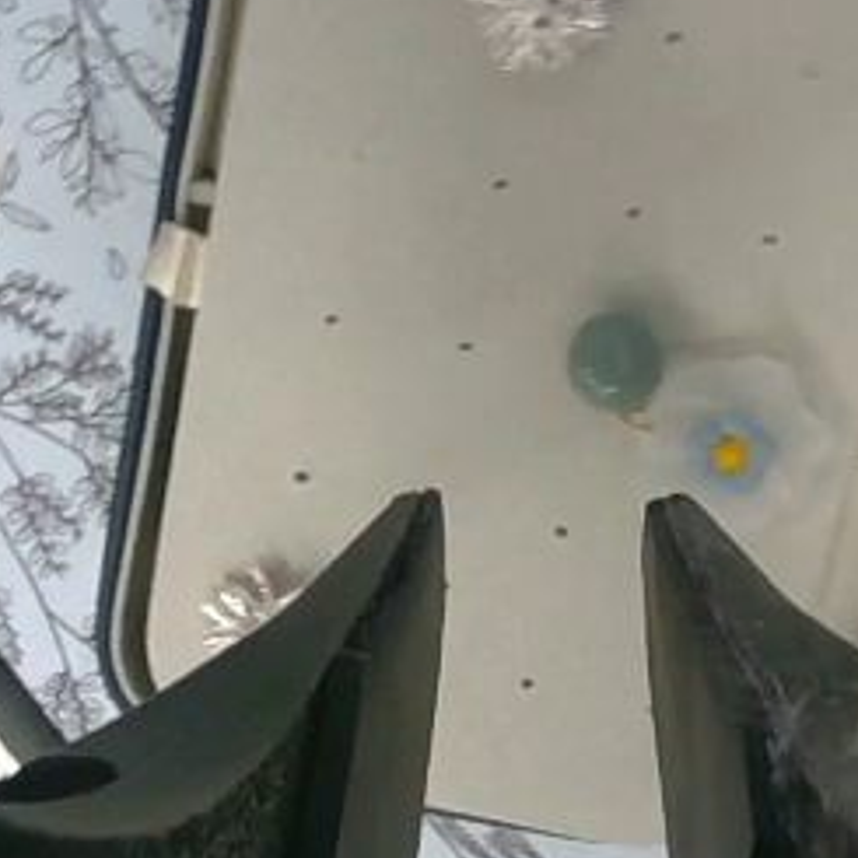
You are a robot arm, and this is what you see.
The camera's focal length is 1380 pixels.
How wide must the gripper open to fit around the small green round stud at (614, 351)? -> 1.4 centimetres
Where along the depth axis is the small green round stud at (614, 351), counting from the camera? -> 20.3 centimetres
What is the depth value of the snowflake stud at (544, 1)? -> 19.7 centimetres
